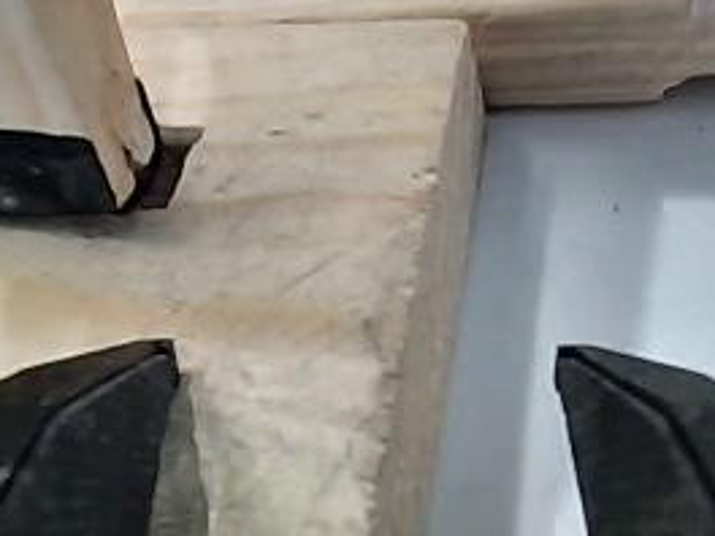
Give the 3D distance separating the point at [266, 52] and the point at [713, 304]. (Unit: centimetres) 7.4 cm.
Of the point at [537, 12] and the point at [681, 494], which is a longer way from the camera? The point at [537, 12].
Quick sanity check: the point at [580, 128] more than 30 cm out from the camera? No.
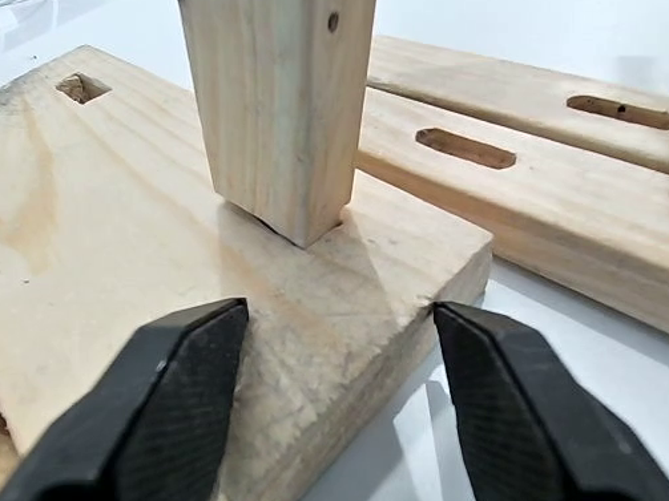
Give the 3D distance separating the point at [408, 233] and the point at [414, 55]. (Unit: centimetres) 11.4 cm.
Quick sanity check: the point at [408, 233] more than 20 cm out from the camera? No.
